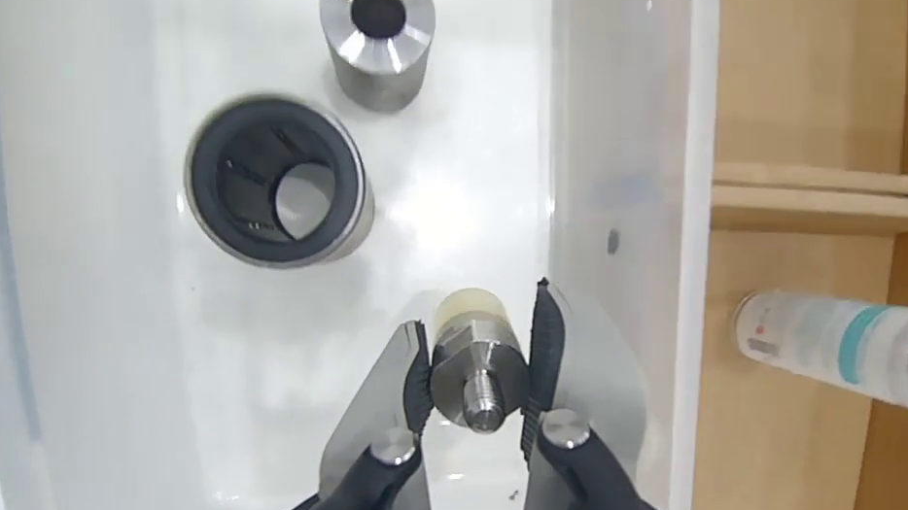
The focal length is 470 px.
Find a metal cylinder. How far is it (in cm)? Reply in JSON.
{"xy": [376, 6], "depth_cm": 15.0}
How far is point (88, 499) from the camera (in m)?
0.204
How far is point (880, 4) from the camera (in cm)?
24.2
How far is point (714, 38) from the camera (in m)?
0.128
